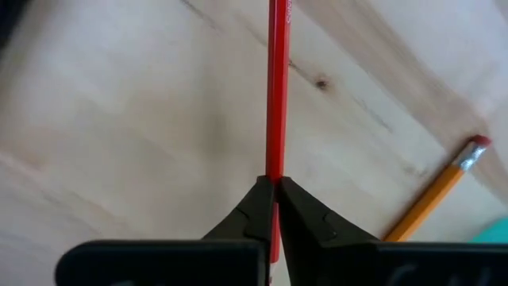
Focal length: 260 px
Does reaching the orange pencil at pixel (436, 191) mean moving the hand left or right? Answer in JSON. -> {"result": "right"}
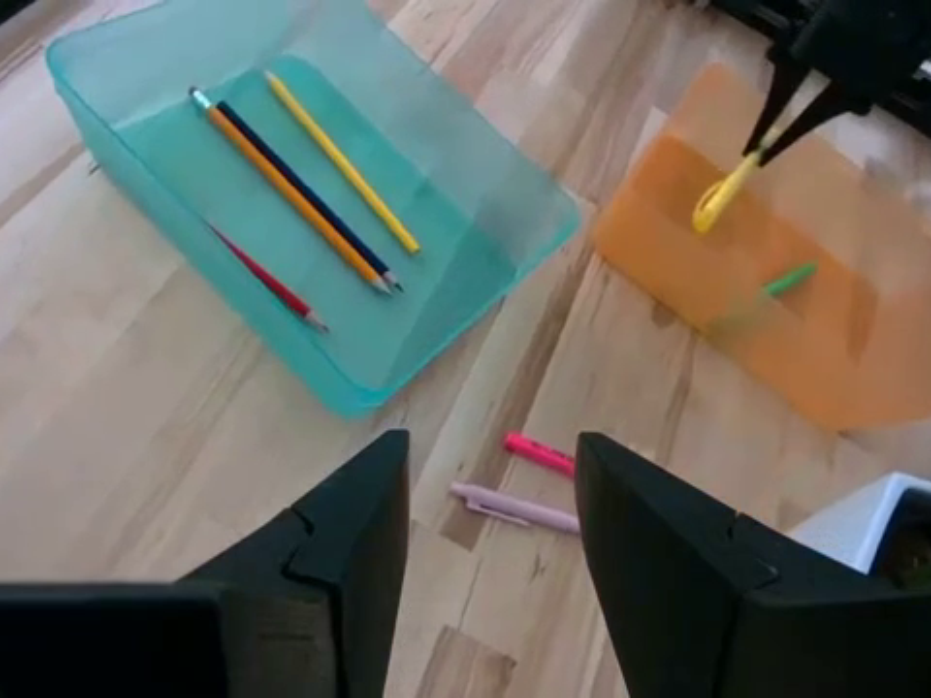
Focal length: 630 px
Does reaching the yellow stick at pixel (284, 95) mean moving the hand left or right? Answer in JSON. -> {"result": "left"}
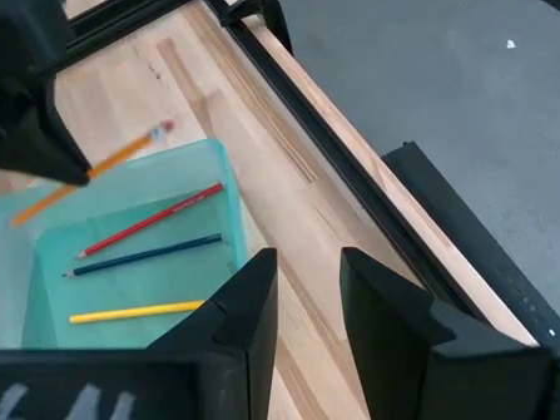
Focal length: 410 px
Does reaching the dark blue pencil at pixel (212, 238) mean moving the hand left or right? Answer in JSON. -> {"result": "left"}
